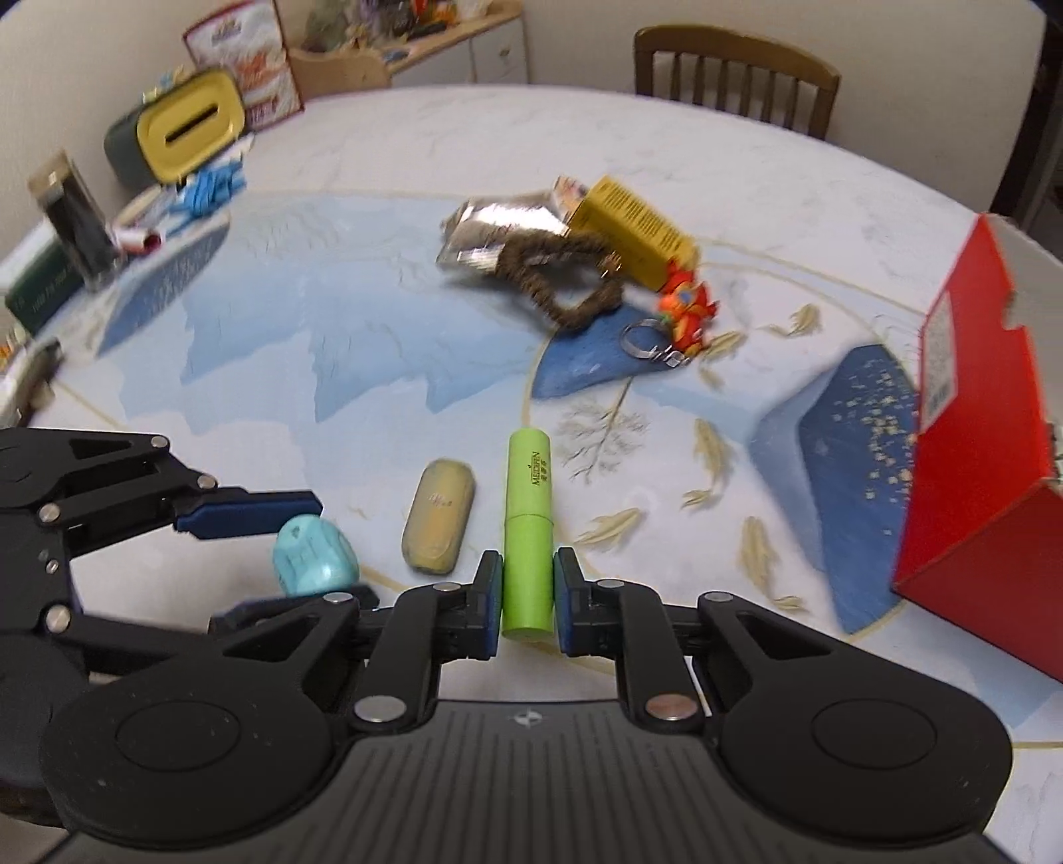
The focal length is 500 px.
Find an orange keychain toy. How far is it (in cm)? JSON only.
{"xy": [688, 313], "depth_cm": 25.9}
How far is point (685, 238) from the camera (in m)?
0.28
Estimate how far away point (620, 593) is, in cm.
9.6
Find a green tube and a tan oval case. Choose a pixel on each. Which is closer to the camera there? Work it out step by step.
Green tube: pixel (529, 526), depth ≈ 14.6 cm
Tan oval case: pixel (439, 526), depth ≈ 20.5 cm
Comparison: 14.6 < 20.5
Answer: green tube
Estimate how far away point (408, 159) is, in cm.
43.2
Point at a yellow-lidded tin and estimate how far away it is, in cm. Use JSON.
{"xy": [180, 130], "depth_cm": 45.5}
